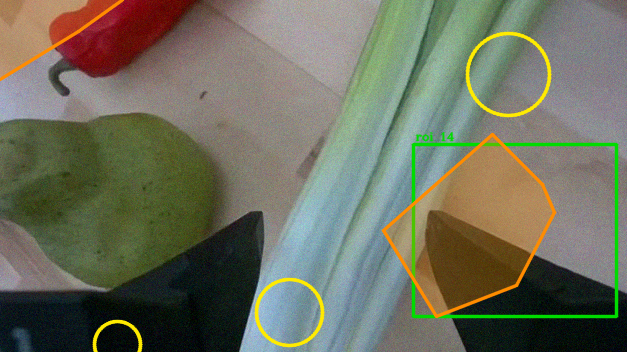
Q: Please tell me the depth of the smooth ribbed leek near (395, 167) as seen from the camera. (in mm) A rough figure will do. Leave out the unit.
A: 122
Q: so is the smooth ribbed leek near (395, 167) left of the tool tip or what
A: no
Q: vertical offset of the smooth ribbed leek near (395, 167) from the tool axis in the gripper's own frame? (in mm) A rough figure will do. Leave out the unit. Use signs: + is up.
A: +12
